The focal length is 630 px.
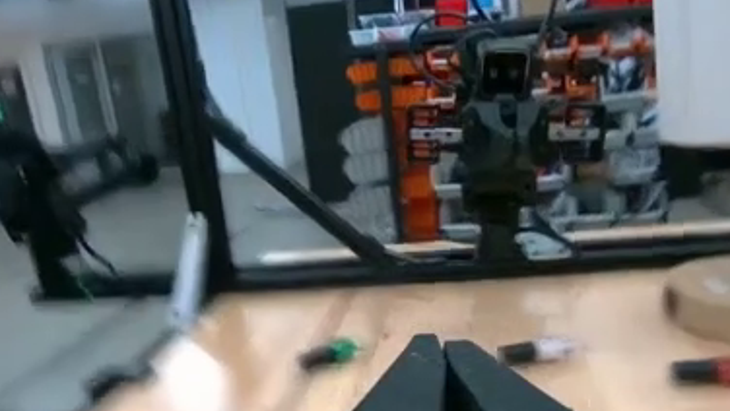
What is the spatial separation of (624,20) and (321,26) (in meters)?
2.15

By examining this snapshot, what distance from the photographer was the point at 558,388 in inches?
18.67

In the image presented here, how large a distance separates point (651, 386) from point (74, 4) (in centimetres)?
498.0

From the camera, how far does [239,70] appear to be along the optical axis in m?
4.90

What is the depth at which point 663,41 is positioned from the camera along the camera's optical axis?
53.0cm

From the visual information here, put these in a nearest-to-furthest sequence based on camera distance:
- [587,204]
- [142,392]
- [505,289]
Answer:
1. [142,392]
2. [505,289]
3. [587,204]

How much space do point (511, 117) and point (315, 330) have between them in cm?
29.4

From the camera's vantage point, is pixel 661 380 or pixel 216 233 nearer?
pixel 661 380

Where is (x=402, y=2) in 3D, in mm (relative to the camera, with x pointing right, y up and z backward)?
(222, 1163, -3708)

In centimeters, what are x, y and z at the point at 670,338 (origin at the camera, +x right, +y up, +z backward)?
(26.9, -11.7, -53.6)

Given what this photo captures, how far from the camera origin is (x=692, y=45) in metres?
0.49

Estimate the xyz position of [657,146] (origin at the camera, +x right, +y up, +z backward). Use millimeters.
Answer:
(1003, 201, -2145)

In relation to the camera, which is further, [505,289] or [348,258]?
[348,258]

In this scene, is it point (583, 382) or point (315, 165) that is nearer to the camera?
point (583, 382)

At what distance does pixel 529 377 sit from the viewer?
50.0 centimetres

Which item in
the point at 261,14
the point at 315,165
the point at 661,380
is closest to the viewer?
the point at 661,380

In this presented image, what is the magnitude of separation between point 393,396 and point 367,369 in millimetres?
486

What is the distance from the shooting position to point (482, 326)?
61.0cm

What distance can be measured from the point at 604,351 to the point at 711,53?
0.25 meters

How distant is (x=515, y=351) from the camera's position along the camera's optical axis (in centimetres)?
52.4

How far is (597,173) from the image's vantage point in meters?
2.27

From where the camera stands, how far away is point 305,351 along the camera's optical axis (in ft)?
1.91

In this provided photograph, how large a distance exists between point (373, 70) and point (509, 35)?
208.0 centimetres
